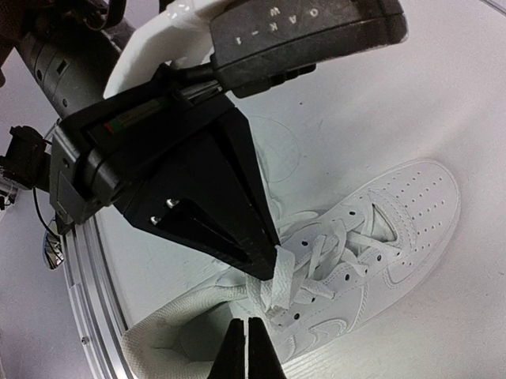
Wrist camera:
the shoe at (352,260) lateral offset from jaws: 6.1 centimeters right
end effector approach distance the shoe at (352,260): 5.6 centimeters
the faint pencilled circle at (278,149) L/R of the fingertips: Right
TCP to the faint pencilled circle at (278,149) along tool axis: 22.1 centimeters
